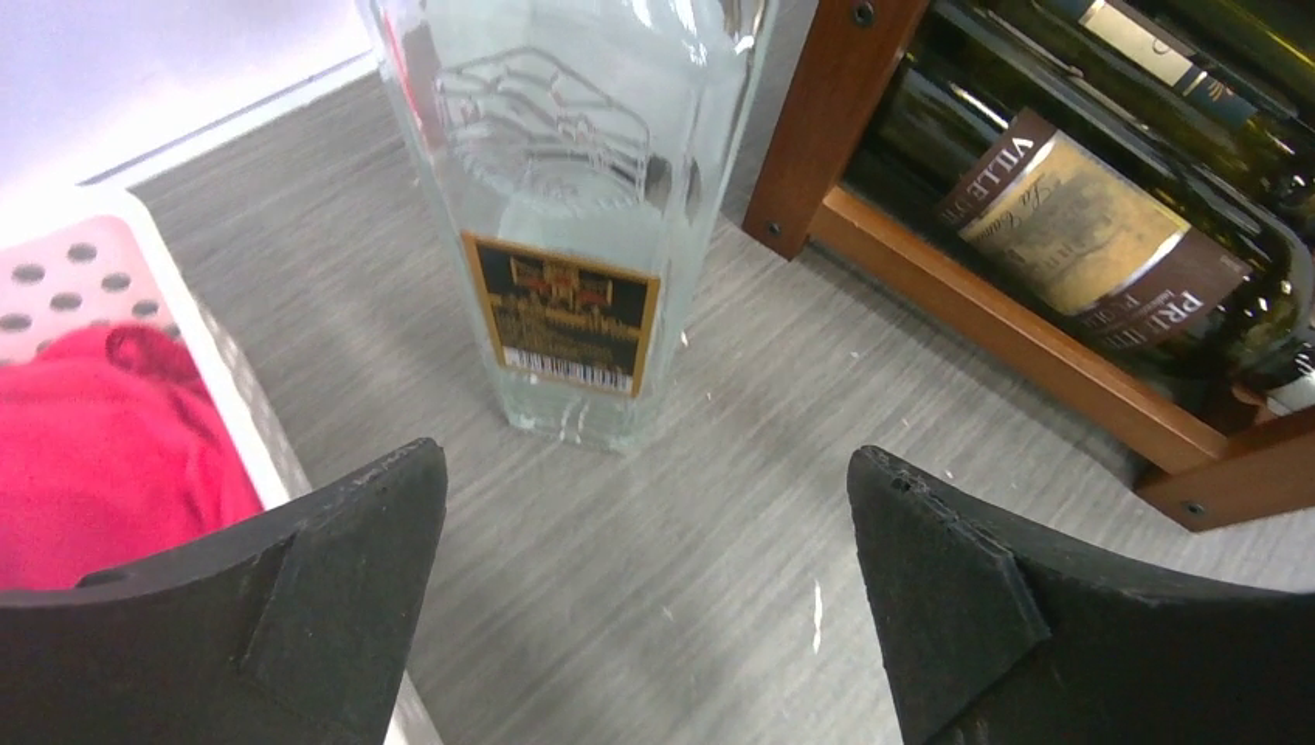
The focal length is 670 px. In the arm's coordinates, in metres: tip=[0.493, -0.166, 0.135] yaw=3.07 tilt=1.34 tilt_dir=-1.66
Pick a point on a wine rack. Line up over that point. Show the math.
Wine rack: pixel (1230, 474)
Spot straight below the gripper: (630, 562)
Gap right in the picture ~ 0.220 m
Gap up in the picture ~ 0.028 m
Picture right, in the arm's axes = (cos(yaw), sin(yaw)) = (cos(3.07), sin(3.07)) = (-0.997, 0.072)
Picture up, in the arm's axes = (-sin(yaw), cos(yaw)) = (-0.072, -0.997)
Move = gap right * picture right + gap up * picture up = 0.220 * (-0.997, 0.072) + 0.028 * (-0.072, -0.997) = (-0.221, -0.012) m
Goal = tip + move = (0.493, -0.166) + (-0.221, -0.012) = (0.272, -0.178) m
Length of the move = sqrt((-0.221)**2 + (-0.012)**2) = 0.221 m
Lined up before the move (within 0.02 m)? 0.221 >= 0.02, so no
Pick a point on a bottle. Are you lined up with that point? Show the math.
Bottle: pixel (1171, 270)
Spot straight below the gripper: (630, 562)
Gap right in the picture ~ 0.196 m
Gap up in the picture ~ 0.094 m
Picture right, in the arm's axes = (cos(yaw), sin(yaw)) = (cos(3.07), sin(3.07)) = (-0.997, 0.072)
Picture up, in the arm's axes = (-sin(yaw), cos(yaw)) = (-0.072, -0.997)
Move = gap right * picture right + gap up * picture up = 0.196 * (-0.997, 0.072) + 0.094 * (-0.072, -0.997) = (-0.202, -0.080) m
Goal = tip + move = (0.493, -0.166) + (-0.202, -0.080) = (0.291, -0.246) m
Length of the move = sqrt((-0.202)**2 + (-0.080)**2) = 0.217 m
Lined up (within 0.02 m)? 0.217 >= 0.02, so no
